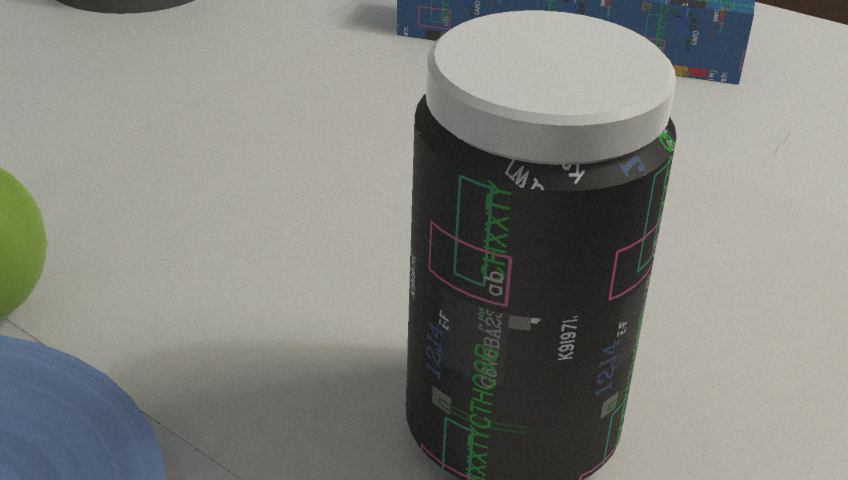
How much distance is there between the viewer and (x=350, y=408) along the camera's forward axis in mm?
397

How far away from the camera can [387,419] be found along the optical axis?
1.288ft

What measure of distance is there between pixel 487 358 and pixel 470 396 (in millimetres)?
18

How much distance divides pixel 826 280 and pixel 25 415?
32.2 cm

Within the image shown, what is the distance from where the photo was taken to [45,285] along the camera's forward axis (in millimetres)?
449

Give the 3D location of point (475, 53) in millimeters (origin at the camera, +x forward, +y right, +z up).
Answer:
(312, 15, 53)

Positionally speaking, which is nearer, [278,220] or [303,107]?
[278,220]

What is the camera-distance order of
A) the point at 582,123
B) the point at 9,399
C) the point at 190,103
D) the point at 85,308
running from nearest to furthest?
1. the point at 582,123
2. the point at 9,399
3. the point at 85,308
4. the point at 190,103

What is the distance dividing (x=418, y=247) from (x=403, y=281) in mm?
127

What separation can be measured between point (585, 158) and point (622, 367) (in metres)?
0.085

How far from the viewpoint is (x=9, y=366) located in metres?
0.384

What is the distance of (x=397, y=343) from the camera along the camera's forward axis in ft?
1.400

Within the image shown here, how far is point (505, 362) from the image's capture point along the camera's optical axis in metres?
0.328

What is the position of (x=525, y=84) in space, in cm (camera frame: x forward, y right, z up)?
(29.8, 2.7, 4.2)

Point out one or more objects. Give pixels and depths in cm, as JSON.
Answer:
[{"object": "jar", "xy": [533, 240], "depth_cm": 30.2}]

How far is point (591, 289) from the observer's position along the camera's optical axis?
0.314 metres

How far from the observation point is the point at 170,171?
1.716 feet
